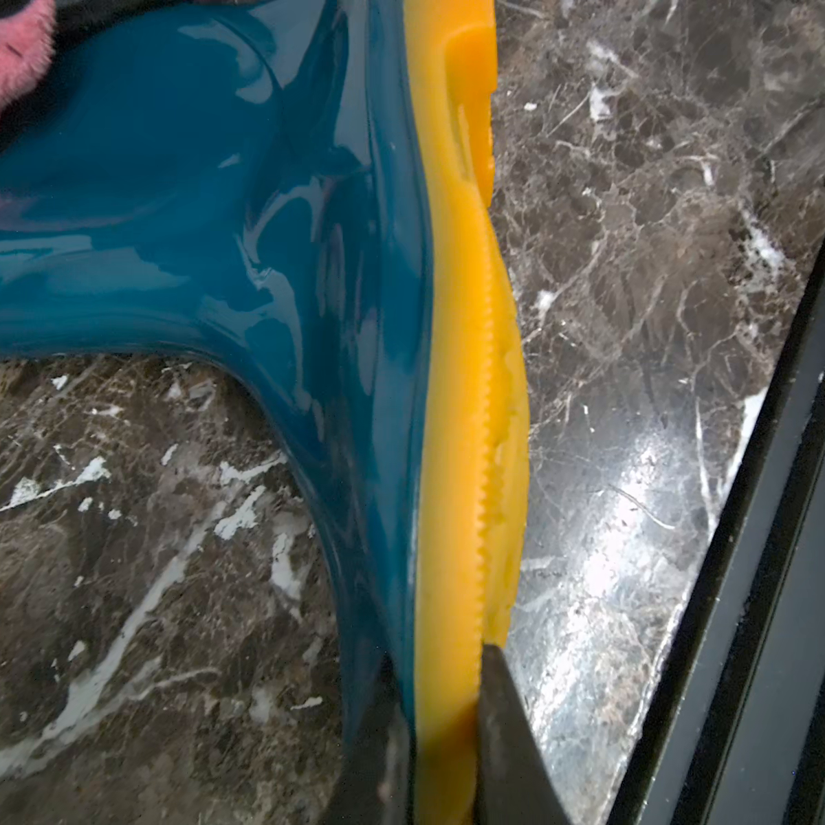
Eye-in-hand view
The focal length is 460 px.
Q1. What horizontal-and-vertical displacement aligns the gripper with the glossy teal rubber boot at (237, 199) in cm? Count left and down as positive.
A1. [6.6, -7.8]

Q2. How far does the hand have to reach forward to get level with the glossy teal rubber boot at (237, 199) in cm?
A2. 10.5

